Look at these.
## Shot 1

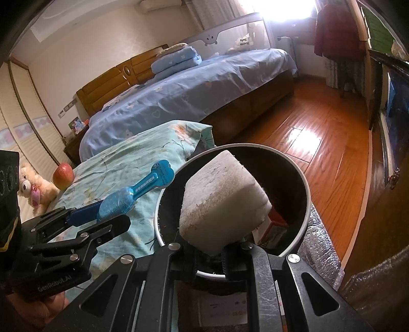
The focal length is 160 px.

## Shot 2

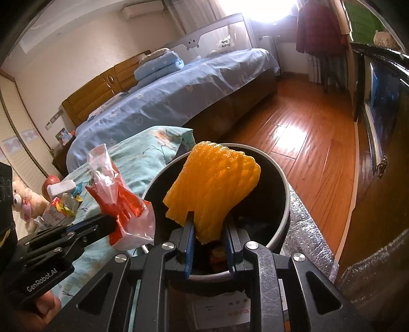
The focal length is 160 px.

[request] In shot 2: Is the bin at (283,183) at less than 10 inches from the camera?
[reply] yes
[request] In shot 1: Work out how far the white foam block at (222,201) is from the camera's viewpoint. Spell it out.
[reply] three inches
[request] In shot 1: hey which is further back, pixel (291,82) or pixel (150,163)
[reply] pixel (291,82)
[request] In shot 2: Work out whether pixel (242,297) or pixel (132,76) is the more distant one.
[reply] pixel (132,76)
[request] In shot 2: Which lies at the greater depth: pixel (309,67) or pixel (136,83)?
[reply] pixel (136,83)
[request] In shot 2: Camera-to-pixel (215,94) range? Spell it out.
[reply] thirty-two inches
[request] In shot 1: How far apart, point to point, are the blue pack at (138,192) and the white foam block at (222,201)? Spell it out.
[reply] four inches
